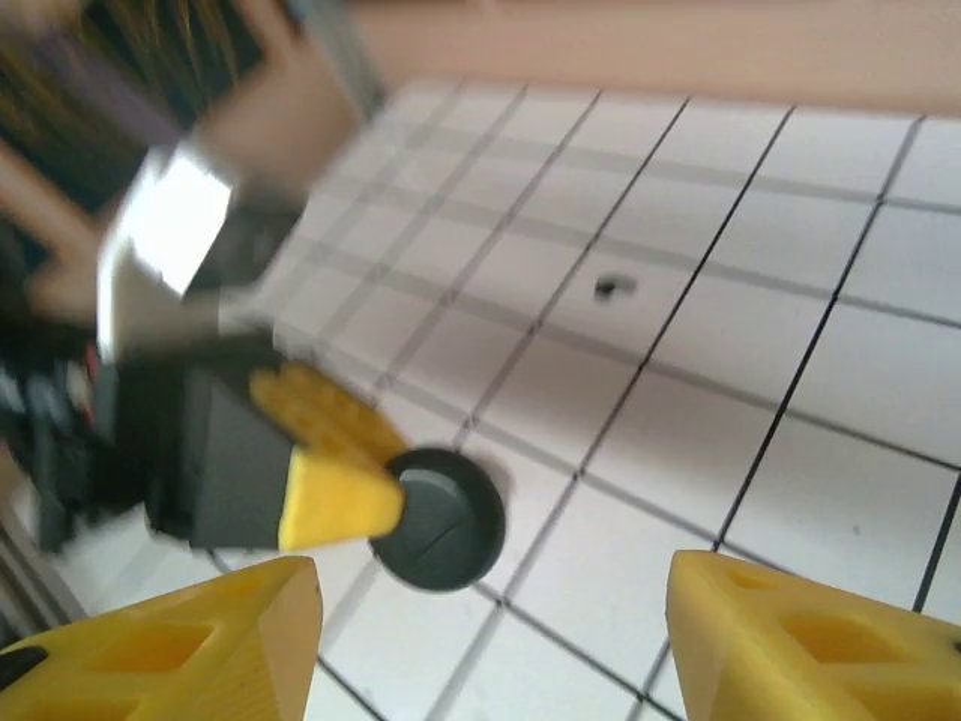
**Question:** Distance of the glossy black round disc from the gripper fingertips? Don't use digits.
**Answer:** ten centimetres

